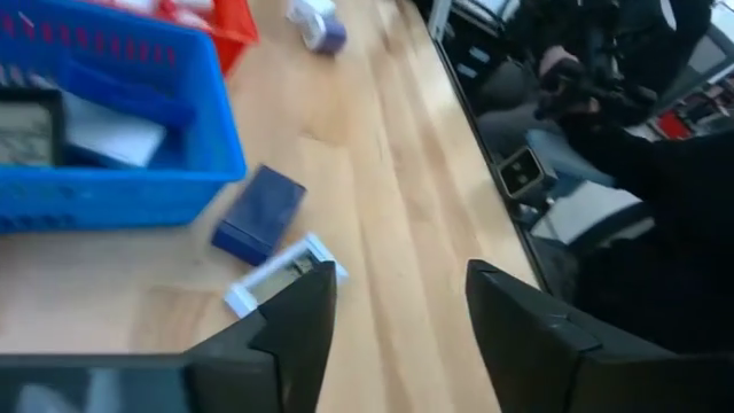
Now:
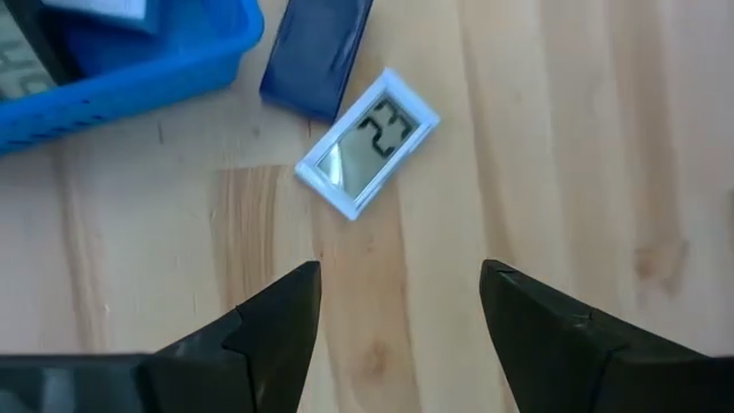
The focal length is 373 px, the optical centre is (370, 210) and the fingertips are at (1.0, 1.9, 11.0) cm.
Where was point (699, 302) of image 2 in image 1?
out of view
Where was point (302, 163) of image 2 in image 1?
[238, 285]
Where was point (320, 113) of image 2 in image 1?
[258, 254]
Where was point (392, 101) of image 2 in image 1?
[313, 255]
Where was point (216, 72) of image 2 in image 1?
[189, 202]
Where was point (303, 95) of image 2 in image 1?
[249, 236]
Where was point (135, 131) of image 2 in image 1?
[96, 245]
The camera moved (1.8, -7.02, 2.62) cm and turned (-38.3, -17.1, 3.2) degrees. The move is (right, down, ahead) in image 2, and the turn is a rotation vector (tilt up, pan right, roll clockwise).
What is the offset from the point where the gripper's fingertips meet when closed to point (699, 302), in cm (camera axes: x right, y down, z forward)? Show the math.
Same point in image 1: out of view, so can't triangulate
Depth: about 22.2 cm
Right of the camera: about 19.9 cm
Down from the camera: about 5.6 cm
From the fingertips = (right, down, depth) - fingertips = (19.9, 5.6, 22.2) - (1.0, 1.9, 11.0) = (18.9, 3.7, 11.2) cm
If I closed now, would that point be between the fingertips? no
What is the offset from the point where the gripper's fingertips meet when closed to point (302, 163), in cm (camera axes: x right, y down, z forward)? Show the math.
Same point in image 1: (238, 285)
Lens distortion: small
Corrected for the turn = (238, 285) rotated by (38.3, 17.1, -3.2) degrees = (349, 27)
Parallax in y = 27 - 163 = -136 px
Pixels from centre = 27 - 210 = -183 px
Depth = (focal length * move down - pixels from centre * move ahead) / parallax = (373 * (-7.02) - (-183) * 2.62) / (-136) = (-2618.46 - (-479.46)) / (-136) = -2139 / (-136) = 15.7 cm
Right of the camera = (x - centre x) * depth / focal length = (302 - 370) * 15.7 / 373 = -2.9 cm
Down from the camera = (y - centre y) * depth / focal length = (163 - 210) * 15.7 / 373 = -2.0 cm
From the fingertips = (right, down, depth) - fingertips = (-2.9, -2.0, 15.7) - (1.0, 1.9, 11.0) = (-3.9, -3.9, 4.7) cm
If I closed now, would that point be between the fingertips? no
